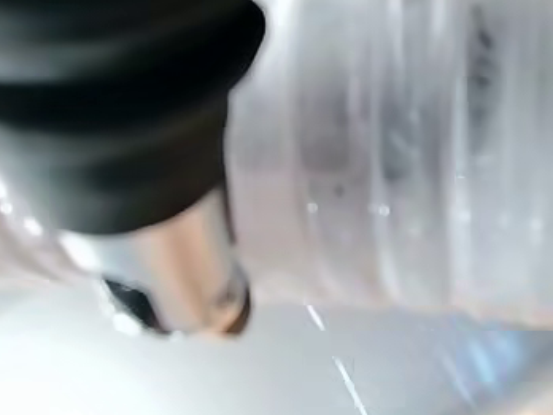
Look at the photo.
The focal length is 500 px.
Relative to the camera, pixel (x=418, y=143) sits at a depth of 8 cm.
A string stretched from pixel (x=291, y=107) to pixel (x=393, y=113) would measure 2 cm.
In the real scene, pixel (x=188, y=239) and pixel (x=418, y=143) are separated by 4 cm, point to point.
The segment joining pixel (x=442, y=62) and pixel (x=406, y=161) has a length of 2 cm.
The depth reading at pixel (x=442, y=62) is 8 cm.
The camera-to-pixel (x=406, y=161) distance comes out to 8 cm.
